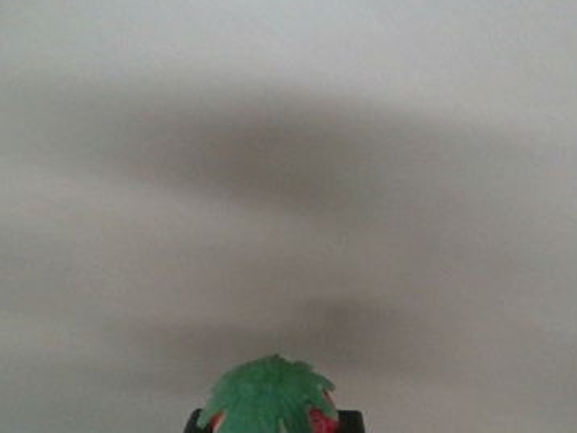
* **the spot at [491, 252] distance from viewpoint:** 24 cm
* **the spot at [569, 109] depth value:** 23 cm
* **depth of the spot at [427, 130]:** 23 cm
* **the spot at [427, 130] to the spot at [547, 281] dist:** 8 cm
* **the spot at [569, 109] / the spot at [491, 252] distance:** 6 cm
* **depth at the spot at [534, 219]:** 24 cm
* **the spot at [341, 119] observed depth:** 23 cm
